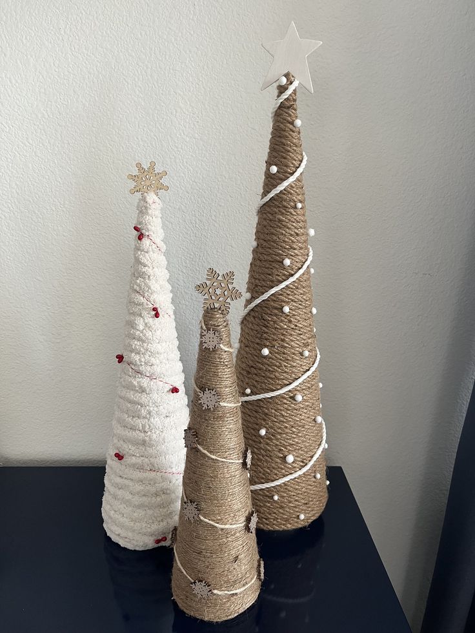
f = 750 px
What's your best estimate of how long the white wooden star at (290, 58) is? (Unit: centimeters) 6.6 cm
